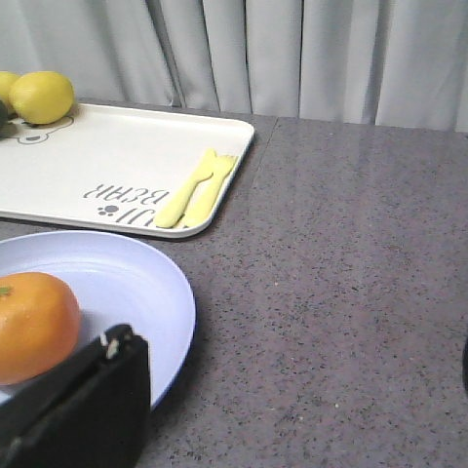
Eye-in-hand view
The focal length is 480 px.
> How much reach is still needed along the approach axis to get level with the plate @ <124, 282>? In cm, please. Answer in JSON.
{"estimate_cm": 25.2}
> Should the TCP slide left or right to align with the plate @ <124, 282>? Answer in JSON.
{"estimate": "left"}
